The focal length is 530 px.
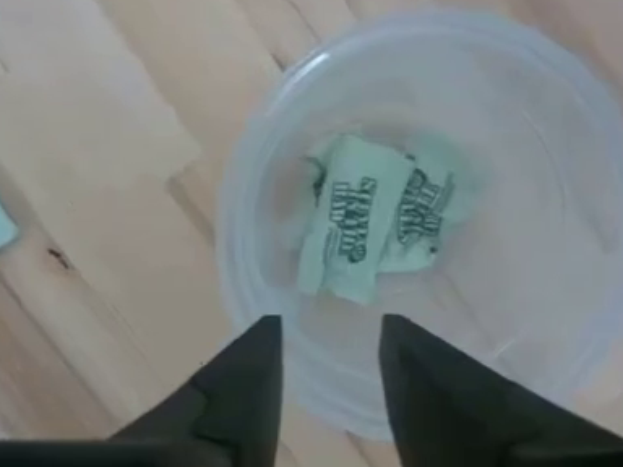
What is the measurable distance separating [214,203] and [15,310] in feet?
0.306

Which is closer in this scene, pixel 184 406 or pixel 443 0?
pixel 184 406

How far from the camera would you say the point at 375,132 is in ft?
0.671

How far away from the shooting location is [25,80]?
0.204m

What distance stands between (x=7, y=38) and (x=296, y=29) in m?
0.115

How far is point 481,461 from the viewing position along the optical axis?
0.213 feet

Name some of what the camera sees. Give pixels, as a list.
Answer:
- round clear plastic cup [440, 216]

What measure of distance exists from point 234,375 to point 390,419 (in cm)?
3.8

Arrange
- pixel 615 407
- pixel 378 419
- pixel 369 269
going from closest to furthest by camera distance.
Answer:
pixel 378 419 → pixel 369 269 → pixel 615 407

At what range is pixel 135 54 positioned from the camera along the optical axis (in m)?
0.206

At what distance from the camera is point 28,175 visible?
20.6 cm

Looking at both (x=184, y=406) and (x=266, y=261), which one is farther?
(x=266, y=261)

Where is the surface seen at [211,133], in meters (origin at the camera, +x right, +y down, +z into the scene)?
(-0.040, -0.040, 0.210)

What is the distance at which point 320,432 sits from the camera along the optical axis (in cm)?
21.9

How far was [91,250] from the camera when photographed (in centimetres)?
20.9

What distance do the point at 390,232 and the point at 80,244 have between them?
0.124 metres

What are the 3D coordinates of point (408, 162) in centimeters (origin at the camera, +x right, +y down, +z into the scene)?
(3.6, -2.6, 19.9)

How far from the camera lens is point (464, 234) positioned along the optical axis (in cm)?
21.7
